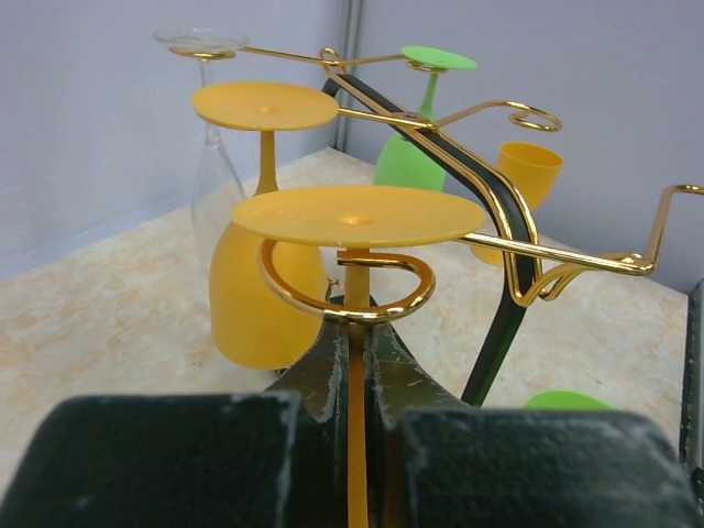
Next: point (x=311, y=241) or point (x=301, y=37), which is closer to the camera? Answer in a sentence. In the comparison between point (x=311, y=241) and point (x=301, y=37), the closer to the camera is point (x=311, y=241).
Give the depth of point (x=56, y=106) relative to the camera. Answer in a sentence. In this image, the depth of point (x=56, y=106) is roughly 0.492 meters.
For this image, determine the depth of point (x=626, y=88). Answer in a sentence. Point (x=626, y=88) is at a depth of 0.634 meters.
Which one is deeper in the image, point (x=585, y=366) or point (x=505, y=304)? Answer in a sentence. Measured from the camera, the farther of point (x=505, y=304) and point (x=585, y=366) is point (x=585, y=366).
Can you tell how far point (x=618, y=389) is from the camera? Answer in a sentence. The camera sees point (x=618, y=389) at a depth of 0.481 meters.
